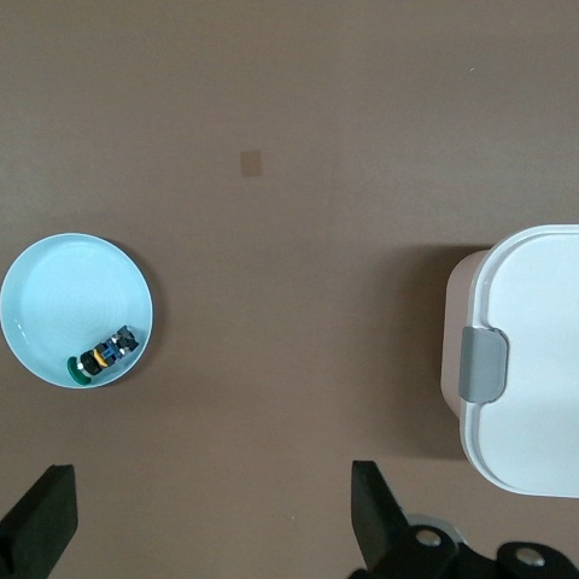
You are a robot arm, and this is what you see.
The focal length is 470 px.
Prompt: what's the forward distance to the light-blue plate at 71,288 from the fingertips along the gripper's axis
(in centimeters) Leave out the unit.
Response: 39.9

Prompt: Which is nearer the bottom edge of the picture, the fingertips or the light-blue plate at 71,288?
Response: the fingertips

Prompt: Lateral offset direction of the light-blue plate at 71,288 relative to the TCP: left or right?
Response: left

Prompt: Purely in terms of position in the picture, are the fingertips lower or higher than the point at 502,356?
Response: lower

